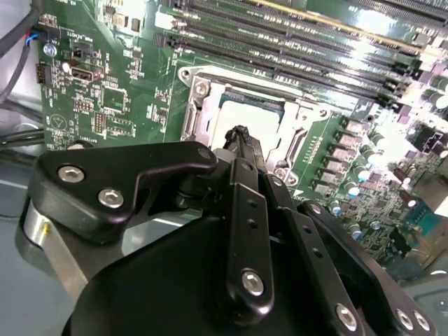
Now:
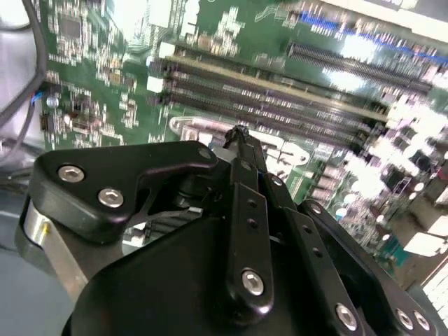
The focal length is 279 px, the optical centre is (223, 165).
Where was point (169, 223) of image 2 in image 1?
hidden
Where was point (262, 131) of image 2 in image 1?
[279, 81]
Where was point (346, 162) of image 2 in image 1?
[371, 117]
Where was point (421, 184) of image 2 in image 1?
out of view
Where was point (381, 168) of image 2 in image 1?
[408, 125]
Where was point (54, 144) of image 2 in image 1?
[52, 100]
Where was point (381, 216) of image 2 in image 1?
[408, 179]
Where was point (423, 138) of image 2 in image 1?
out of view
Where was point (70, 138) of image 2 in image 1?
[69, 93]
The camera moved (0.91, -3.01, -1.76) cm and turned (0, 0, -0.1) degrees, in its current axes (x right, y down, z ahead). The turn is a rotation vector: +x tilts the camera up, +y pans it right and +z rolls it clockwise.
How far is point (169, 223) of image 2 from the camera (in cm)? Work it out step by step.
In image 1: hidden, so can't triangulate
Depth ~ 24.1 cm
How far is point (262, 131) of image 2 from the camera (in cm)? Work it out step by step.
In image 1: (279, 81)
Lens distortion: small
With the camera's turn undone = (279, 81) rotated by (0, 0, 0.1) degrees = (279, 81)
Shift in y = 81 - 131 = -50 px
Pixels from centre = 81 - 165 = -84 px
Depth = (focal length * move down - pixels from centre * move ahead) / shift = (279 * (-3.01) - (-84) * (-1.76)) / (-50) = (-839.79 - 147.84) / (-50) = -987.63 / (-50) = 19.8 cm
